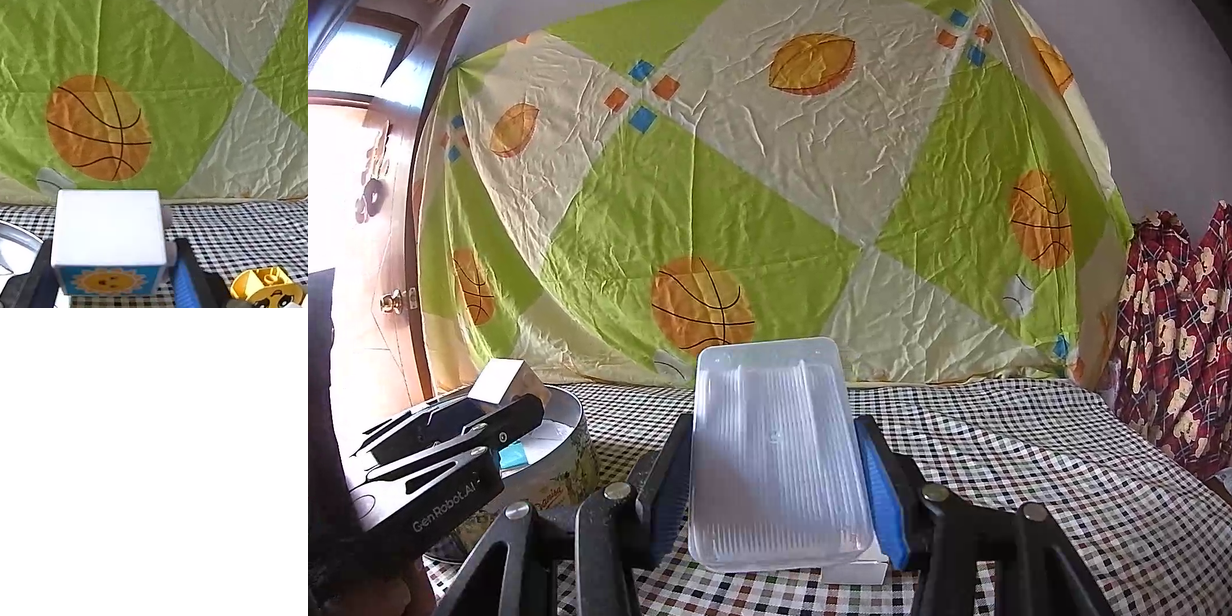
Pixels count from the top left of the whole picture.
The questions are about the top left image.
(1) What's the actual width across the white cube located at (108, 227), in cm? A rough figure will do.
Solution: Around 4 centimetres
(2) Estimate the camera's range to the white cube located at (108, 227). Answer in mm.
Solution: Around 108 millimetres
